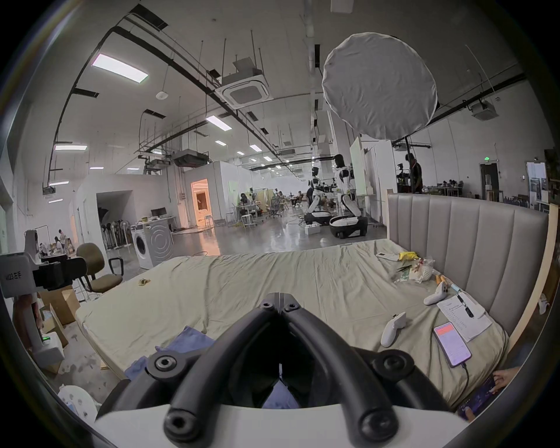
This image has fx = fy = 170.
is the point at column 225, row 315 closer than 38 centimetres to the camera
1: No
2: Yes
1
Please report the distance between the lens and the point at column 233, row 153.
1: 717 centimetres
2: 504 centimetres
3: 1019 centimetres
1
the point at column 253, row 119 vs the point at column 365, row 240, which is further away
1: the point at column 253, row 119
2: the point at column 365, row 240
1
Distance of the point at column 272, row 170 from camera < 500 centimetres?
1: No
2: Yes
1
